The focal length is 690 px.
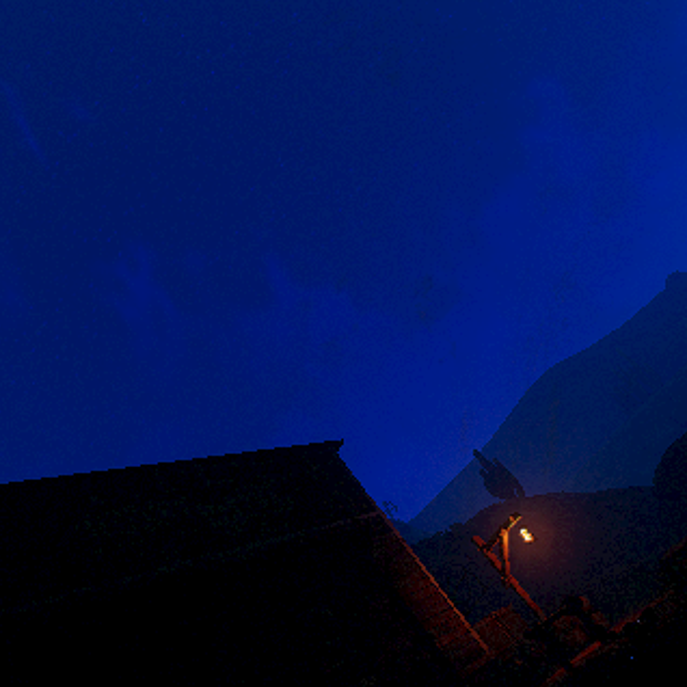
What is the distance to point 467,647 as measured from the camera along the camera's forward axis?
14.1m

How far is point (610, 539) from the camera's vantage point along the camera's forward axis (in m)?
32.6

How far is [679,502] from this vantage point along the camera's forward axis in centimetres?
2935

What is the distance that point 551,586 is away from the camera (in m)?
29.0

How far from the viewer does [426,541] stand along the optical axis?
34.2 m

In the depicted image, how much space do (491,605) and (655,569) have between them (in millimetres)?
7717

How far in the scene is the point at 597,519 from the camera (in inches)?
1345

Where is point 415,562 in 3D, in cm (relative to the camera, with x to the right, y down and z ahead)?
(168, 508, 1541)

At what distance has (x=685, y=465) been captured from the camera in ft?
99.0

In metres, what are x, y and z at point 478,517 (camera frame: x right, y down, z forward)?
(7.01, 9.16, 35.44)

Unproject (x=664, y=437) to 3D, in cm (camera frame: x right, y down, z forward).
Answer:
(2794, 867, 6218)

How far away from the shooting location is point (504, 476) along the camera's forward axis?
40918 mm

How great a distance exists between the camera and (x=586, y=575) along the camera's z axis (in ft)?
96.3

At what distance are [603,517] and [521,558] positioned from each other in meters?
6.21
